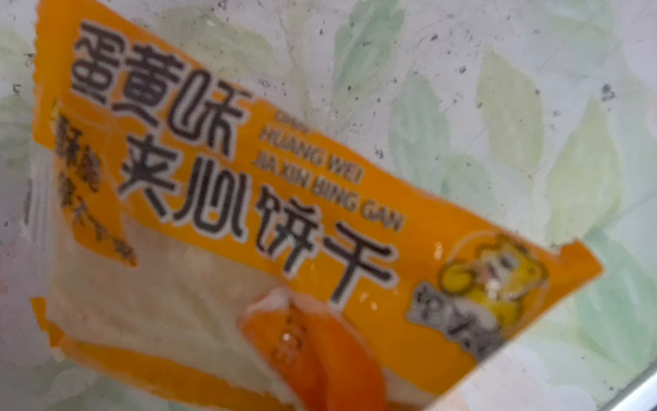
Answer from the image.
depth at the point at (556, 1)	0.166m
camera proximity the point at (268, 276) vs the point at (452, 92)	The point at (268, 276)
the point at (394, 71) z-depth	0.165m
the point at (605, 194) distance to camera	0.164m
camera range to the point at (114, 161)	0.084m
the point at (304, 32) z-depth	0.165m
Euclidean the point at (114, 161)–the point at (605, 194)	0.162m
